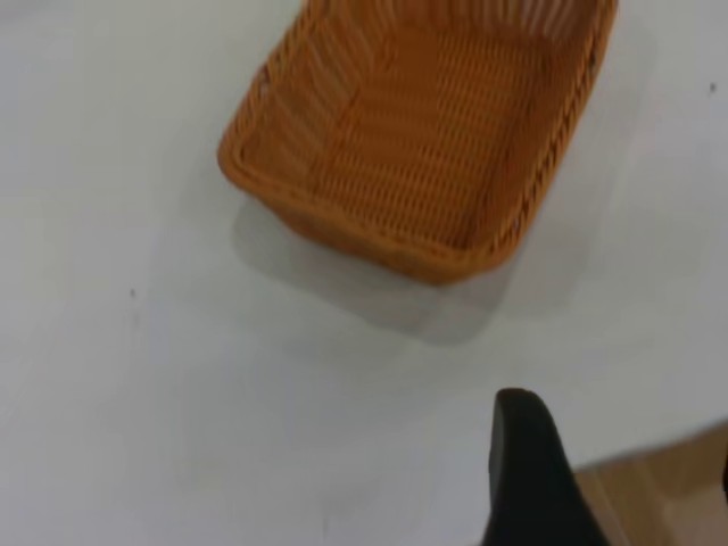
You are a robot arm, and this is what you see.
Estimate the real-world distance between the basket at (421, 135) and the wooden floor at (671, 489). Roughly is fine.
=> 31 centimetres
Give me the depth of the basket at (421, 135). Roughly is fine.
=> 55 centimetres
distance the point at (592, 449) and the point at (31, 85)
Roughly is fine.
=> 54 centimetres
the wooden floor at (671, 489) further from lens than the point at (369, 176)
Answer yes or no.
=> no
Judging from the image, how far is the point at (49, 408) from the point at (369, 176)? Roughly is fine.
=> 28 centimetres
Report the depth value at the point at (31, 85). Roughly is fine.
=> 61 centimetres
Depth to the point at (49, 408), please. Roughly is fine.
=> 47 centimetres
